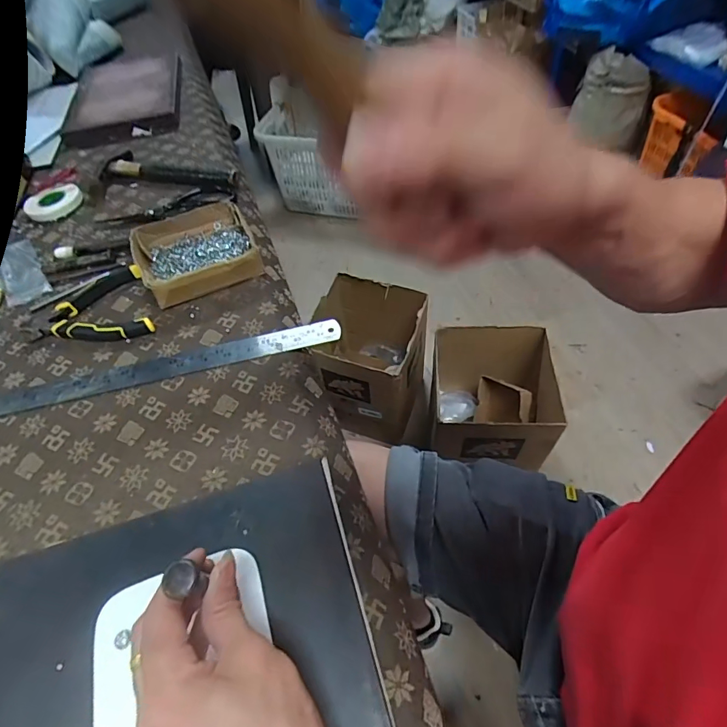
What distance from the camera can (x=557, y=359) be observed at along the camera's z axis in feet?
4.487

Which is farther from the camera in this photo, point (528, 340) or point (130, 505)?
point (528, 340)

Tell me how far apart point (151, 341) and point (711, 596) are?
1.663 ft

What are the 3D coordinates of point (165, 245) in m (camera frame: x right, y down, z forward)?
(-0.255, -0.153, 0.566)

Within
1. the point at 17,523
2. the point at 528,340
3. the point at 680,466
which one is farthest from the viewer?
the point at 528,340

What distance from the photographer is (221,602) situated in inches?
10.32

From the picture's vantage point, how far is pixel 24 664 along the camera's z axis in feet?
1.008

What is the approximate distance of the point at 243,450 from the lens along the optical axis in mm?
403

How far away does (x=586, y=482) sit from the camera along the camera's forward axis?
1116 millimetres

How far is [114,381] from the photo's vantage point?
0.455m

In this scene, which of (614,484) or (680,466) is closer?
(680,466)

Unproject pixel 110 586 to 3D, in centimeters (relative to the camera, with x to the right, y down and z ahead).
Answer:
(-19.3, 17.0, 33.4)

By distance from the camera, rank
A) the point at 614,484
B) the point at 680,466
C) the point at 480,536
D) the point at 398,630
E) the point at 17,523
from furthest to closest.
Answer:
1. the point at 614,484
2. the point at 480,536
3. the point at 17,523
4. the point at 398,630
5. the point at 680,466

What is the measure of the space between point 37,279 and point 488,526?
0.618m

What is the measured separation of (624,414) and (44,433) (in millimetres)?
1255

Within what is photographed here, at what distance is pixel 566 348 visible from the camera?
1348mm

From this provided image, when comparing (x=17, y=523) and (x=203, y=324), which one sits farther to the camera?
(x=203, y=324)

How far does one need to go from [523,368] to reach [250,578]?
852 millimetres

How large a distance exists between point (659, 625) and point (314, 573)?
228 millimetres

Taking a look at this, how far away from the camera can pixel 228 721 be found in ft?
0.705

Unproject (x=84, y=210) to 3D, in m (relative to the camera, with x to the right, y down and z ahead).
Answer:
(-0.405, -0.222, 0.636)

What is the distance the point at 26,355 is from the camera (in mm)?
482

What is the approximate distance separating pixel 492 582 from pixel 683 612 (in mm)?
236
